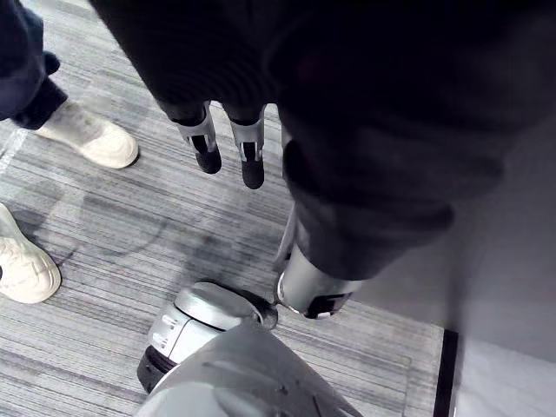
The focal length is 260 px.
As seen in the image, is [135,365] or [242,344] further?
[135,365]

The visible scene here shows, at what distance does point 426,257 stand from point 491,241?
0.034m

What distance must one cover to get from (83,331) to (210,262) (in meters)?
0.283

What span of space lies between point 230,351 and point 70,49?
866 mm

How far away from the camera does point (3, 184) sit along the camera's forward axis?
1.869 feet

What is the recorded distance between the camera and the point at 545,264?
0.554ft

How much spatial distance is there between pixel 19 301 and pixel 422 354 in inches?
35.88

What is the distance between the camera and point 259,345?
0.728ft

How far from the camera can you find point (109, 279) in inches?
22.45

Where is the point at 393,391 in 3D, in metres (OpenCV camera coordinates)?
(0.258, 0.417, 0.629)

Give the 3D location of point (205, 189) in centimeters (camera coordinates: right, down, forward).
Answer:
(-19.7, -6.7, 64.8)

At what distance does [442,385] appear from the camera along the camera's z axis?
614mm

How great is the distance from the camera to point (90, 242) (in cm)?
57.9

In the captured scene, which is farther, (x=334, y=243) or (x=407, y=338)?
(x=407, y=338)

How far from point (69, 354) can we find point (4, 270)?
0.213m

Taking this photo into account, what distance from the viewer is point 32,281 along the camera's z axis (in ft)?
1.764

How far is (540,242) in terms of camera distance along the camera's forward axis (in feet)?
0.477

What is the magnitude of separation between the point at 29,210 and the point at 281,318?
1.990 ft

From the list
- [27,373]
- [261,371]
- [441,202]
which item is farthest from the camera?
[27,373]

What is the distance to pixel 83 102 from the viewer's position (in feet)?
2.109

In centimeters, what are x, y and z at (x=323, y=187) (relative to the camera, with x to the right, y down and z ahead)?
(1.0, -0.8, 7.1)

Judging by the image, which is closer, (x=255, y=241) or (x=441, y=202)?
(x=441, y=202)

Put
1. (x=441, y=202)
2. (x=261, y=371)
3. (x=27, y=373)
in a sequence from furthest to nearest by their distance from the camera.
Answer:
(x=27, y=373), (x=261, y=371), (x=441, y=202)
